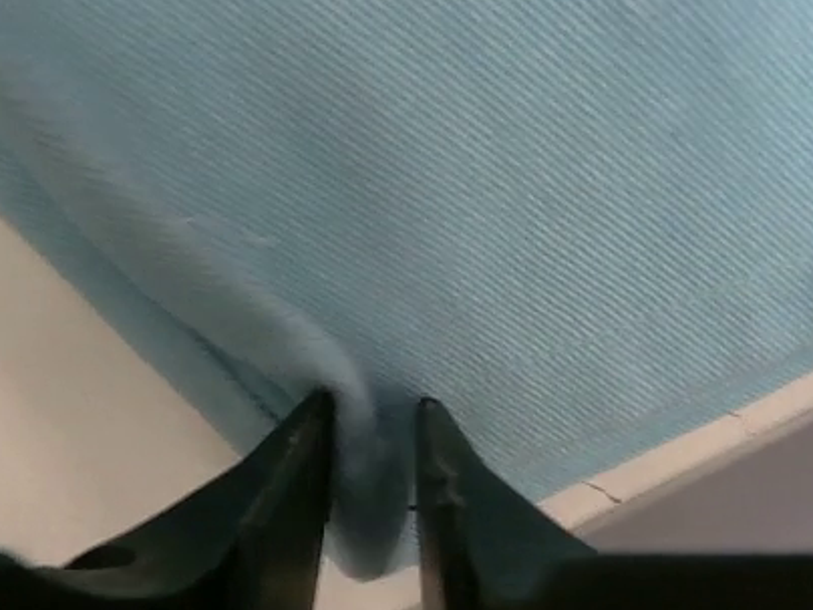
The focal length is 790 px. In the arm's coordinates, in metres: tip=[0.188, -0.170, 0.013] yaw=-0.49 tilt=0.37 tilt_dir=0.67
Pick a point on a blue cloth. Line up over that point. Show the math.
Blue cloth: pixel (562, 131)
Going straight down, the gripper lands at: (370, 404)
Offset right in the picture ≈ 0.034 m
Offset up in the picture ≈ 0.051 m
Picture right, in the arm's axes = (cos(yaw), sin(yaw)) = (cos(-0.49), sin(-0.49)) = (0.882, -0.471)
Picture up, in the arm's axes = (-sin(yaw), cos(yaw)) = (0.471, 0.882)
Move = offset right × picture right + offset up × picture up = 0.034 × (0.882, -0.471) + 0.051 × (0.471, 0.882) = (0.054, 0.029) m
Target = tip + move = (0.188, -0.170) + (0.054, 0.029) = (0.242, -0.141) m
Length of the move = √(0.054² + 0.029²) = 0.061 m
Lined up before moving (within 0.02 m)? 0.061 ≥ 0.02, so no
